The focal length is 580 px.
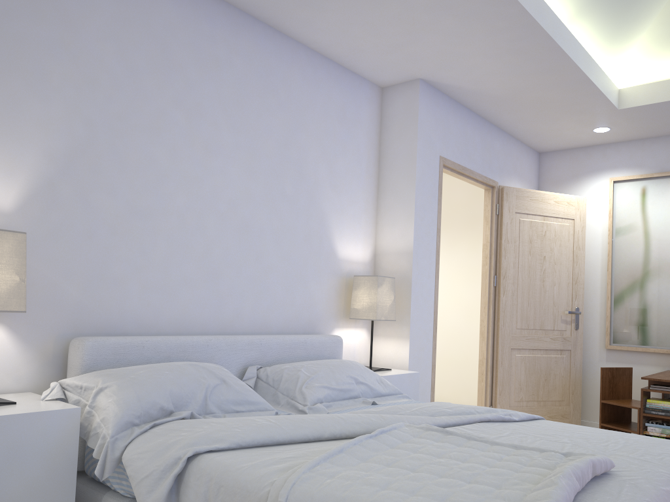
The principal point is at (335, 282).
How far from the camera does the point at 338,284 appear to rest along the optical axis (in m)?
3.63

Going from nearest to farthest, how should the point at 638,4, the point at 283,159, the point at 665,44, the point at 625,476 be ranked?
the point at 625,476
the point at 283,159
the point at 638,4
the point at 665,44

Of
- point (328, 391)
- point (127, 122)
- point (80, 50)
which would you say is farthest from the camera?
point (328, 391)

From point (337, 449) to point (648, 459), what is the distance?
1.06 meters

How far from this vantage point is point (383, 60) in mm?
3546

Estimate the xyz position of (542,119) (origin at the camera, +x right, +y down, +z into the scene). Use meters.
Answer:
(1.60, -1.26, 4.47)

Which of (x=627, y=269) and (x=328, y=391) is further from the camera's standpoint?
(x=627, y=269)

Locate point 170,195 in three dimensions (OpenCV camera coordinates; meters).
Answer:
(-0.77, -0.40, 2.69)

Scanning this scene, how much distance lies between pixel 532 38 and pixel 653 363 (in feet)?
9.55

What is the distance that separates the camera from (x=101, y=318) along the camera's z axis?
2440 mm

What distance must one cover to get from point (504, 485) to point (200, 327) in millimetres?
1767

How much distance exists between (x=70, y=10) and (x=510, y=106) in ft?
9.90

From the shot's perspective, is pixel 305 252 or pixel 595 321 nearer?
pixel 305 252

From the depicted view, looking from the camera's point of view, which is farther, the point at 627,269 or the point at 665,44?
the point at 627,269

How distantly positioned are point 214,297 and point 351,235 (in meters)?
1.16

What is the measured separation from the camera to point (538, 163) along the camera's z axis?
17.7ft

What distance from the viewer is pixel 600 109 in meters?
4.21

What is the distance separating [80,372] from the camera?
2210mm

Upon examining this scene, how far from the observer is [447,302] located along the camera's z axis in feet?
19.4

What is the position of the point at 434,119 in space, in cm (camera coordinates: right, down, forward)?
(67, -110, 393)

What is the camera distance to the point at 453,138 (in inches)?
163

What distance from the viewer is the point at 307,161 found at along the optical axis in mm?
3407

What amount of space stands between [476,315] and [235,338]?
11.3 ft
